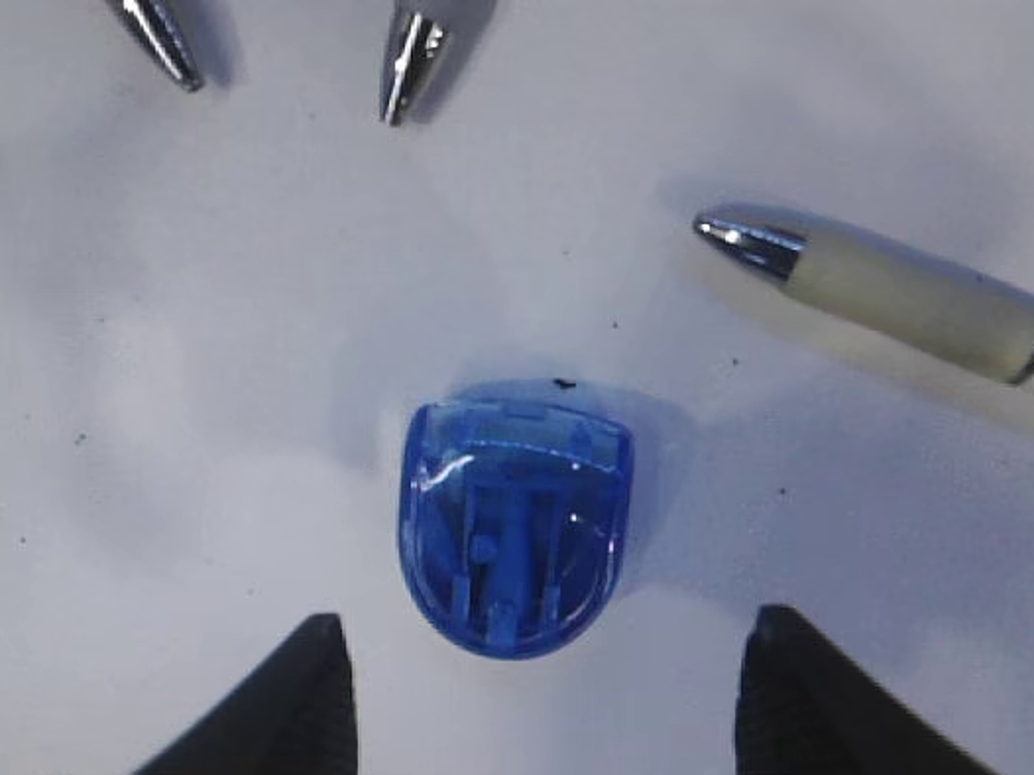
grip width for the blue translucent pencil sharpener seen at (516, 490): 0.04 metres
